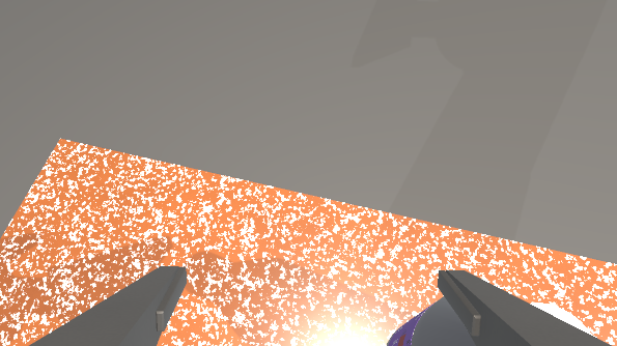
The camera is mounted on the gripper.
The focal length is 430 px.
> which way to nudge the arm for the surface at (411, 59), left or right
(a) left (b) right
(b) right
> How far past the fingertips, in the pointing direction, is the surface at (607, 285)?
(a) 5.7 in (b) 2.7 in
(a) 5.7 in
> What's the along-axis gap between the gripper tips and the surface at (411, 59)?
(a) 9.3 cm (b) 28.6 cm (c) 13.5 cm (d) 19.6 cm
(b) 28.6 cm
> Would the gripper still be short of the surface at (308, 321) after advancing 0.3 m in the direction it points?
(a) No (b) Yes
(a) No
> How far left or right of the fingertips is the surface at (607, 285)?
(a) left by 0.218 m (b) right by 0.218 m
(b) right by 0.218 m
